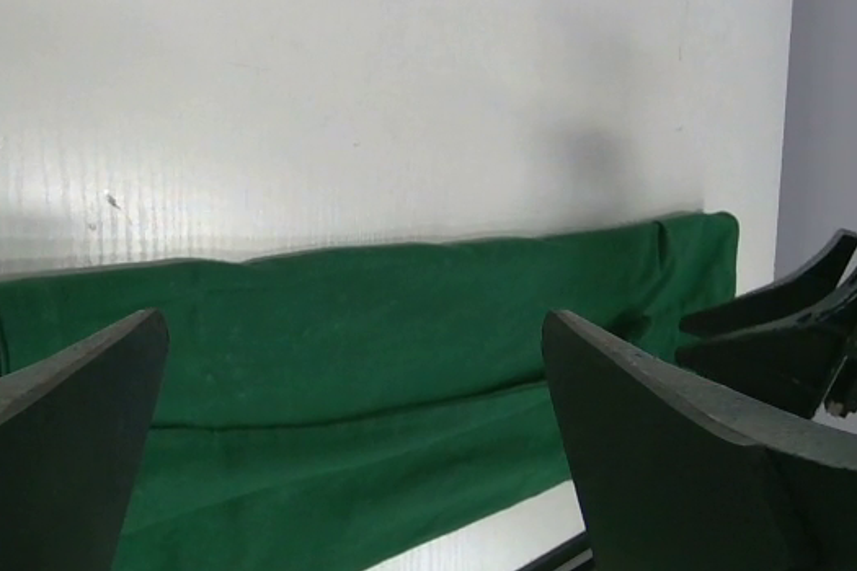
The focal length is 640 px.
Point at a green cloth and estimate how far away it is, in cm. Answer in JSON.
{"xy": [356, 411], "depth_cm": 34.5}
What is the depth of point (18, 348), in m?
0.226
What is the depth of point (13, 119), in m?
0.236
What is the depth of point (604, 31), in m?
0.480
